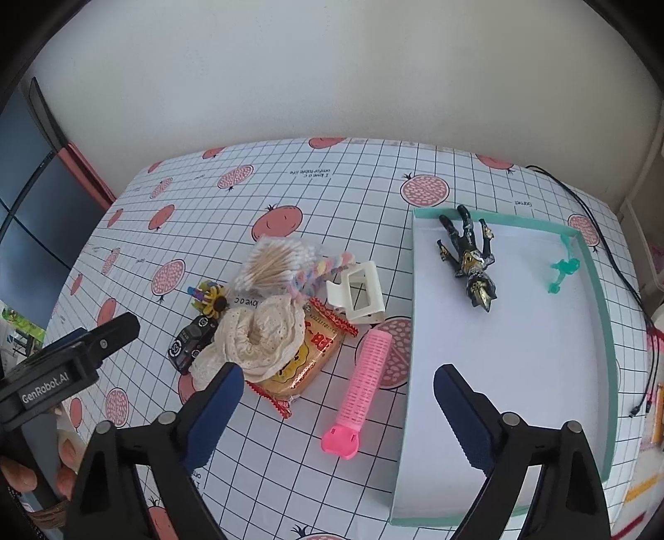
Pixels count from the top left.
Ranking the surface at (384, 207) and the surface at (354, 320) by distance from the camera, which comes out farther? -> The surface at (384, 207)
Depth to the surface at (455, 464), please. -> 6.4 in
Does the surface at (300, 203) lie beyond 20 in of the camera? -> No
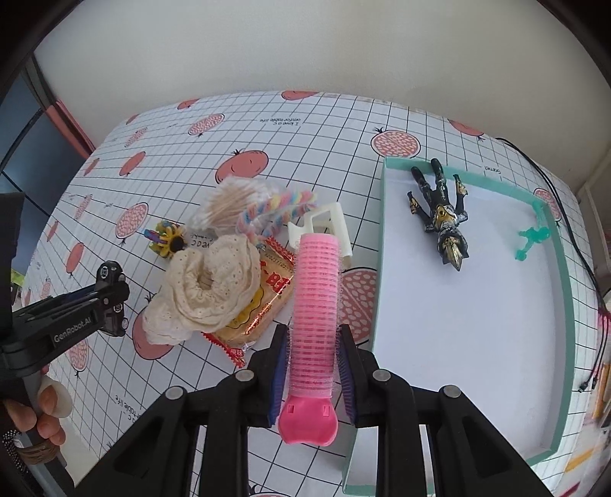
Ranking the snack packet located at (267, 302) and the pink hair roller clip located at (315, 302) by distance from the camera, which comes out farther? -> The snack packet
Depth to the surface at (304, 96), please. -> 12.9 in
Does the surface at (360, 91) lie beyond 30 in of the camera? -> No
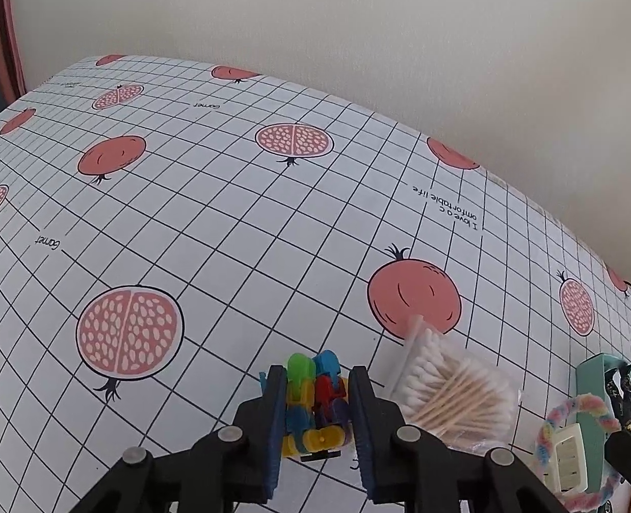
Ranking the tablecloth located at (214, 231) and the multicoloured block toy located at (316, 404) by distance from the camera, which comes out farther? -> The tablecloth
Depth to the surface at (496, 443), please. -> 4.9 in
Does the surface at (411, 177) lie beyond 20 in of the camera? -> No
